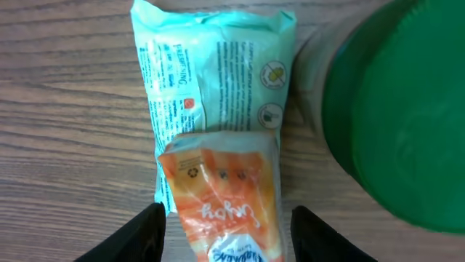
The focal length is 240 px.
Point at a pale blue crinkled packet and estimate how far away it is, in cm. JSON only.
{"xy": [215, 55], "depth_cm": 10.9}
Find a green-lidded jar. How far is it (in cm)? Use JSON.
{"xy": [378, 80], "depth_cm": 5.3}
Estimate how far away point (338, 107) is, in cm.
6.4
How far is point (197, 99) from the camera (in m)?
0.118
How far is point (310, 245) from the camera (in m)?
0.074
